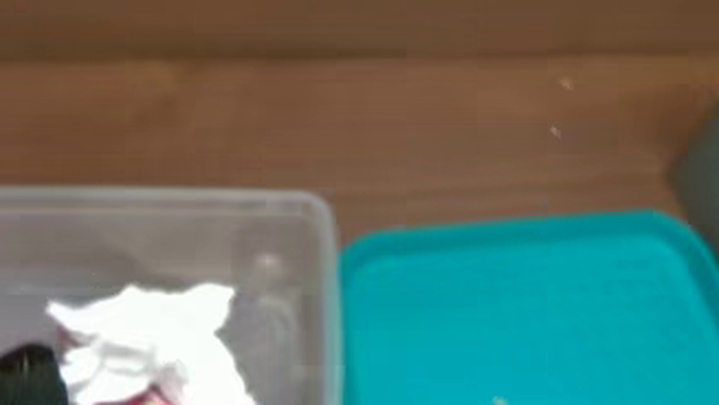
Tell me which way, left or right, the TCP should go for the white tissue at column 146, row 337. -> Left.
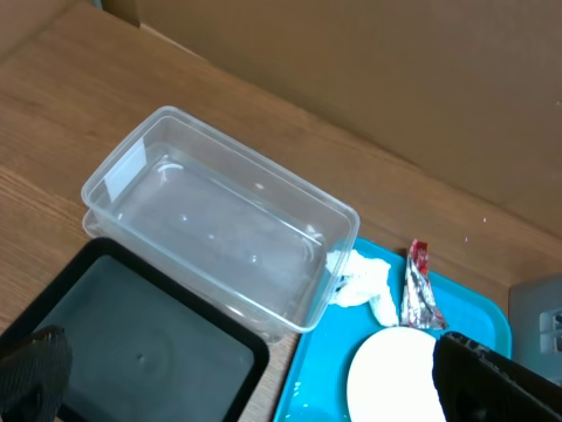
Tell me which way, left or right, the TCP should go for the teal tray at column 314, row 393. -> Right.
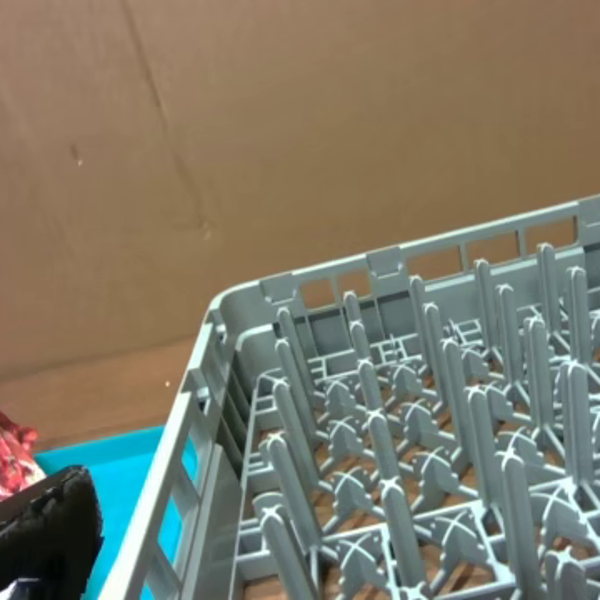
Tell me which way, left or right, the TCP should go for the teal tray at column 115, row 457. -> Left.
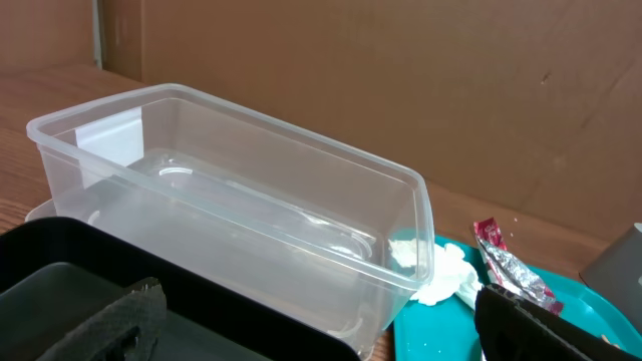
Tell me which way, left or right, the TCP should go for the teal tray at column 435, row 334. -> Right.
